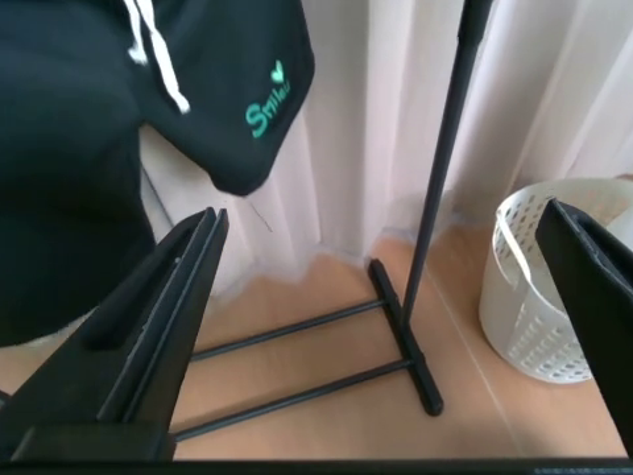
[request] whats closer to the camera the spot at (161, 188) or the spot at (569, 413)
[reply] spot at (161, 188)
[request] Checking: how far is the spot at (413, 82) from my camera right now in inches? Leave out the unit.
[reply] 32.7
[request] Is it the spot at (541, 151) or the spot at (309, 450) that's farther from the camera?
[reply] spot at (541, 151)
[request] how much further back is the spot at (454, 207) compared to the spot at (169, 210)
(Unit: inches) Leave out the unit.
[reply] 15.2
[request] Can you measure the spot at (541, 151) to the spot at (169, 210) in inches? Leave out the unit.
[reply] 34.9
